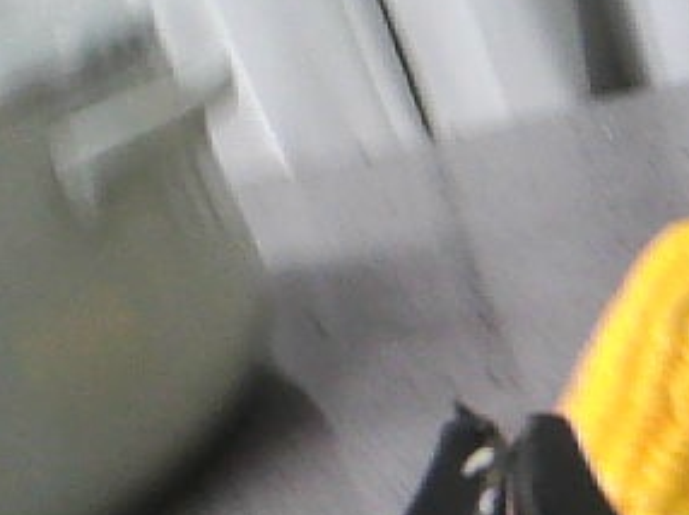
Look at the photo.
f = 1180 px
What depth would a depth sensor at the camera report for point 456,58, in centimetres? A rough figure will do. Spell it out.
Answer:
Seventy-two centimetres.
What depth would a depth sensor at the camera report for the corn at 682,383, in centimetres? A rough figure will do. Spell it out.
Answer:
Twenty-six centimetres.
What depth would a depth sensor at the camera report for point 644,448, in centimetres? A rough figure will do. Spell it out.
Answer:
Twenty-four centimetres.
What depth would a depth sensor at the camera report for point 102,80, in centimetres? A rough figure will do. Spell it out.
Answer:
Thirty-nine centimetres.
What depth would a depth sensor at the camera report for point 497,78, in centimetres? A rough figure will do. Spell it out.
Answer:
Seventy centimetres.
What depth would a depth sensor at the camera report for point 68,297, in centimetres? A rough figure will do. Spell it out.
Answer:
Thirty-seven centimetres.
What's the z-distance of point 54,87 from the camera, in centimetres? A rough figure will do. Spell it out.
Answer:
Thirty-seven centimetres.
For this image, determine the depth of point 646,1. In centimetres, please. A rough figure will do. Spell it out.
Answer:
Sixty-seven centimetres.
